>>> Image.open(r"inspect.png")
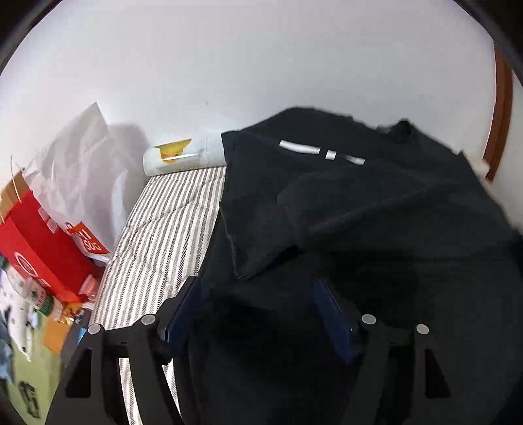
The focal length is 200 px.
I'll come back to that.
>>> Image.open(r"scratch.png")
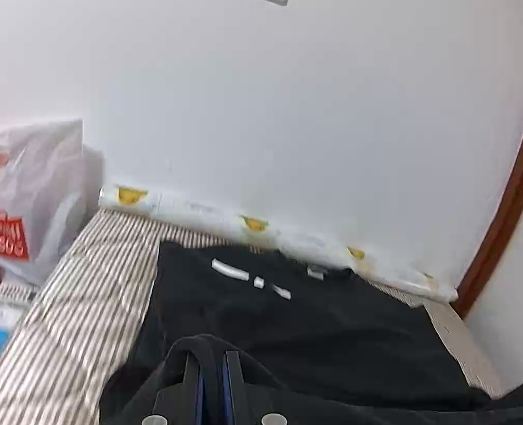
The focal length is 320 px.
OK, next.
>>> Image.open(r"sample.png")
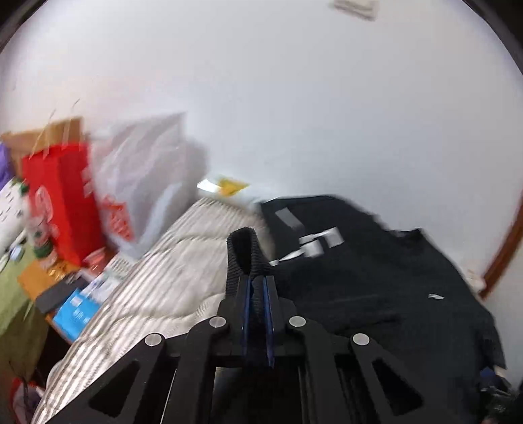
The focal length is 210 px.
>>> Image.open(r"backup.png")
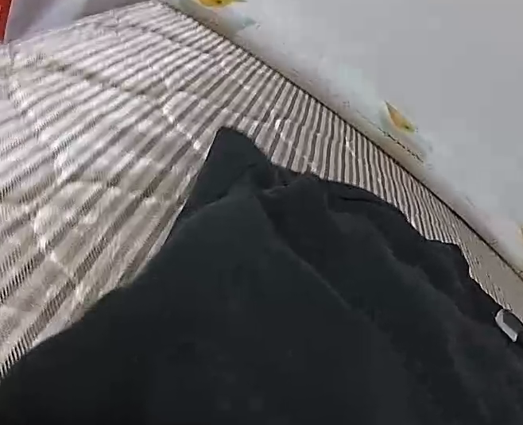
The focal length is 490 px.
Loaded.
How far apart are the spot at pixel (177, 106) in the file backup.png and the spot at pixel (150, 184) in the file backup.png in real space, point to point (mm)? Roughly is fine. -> About 102mm
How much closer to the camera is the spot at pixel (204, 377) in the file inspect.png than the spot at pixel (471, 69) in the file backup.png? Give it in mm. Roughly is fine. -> 432mm
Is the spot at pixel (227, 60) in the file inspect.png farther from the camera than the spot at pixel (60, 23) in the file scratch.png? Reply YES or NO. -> NO
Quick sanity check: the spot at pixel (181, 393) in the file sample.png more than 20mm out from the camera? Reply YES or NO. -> YES
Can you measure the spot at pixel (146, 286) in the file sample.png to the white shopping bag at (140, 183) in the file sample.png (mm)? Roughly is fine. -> About 210mm
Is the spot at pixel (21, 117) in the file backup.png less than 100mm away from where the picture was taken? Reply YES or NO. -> NO
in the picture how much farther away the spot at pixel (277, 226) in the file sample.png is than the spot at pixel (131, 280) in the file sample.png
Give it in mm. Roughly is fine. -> About 112mm
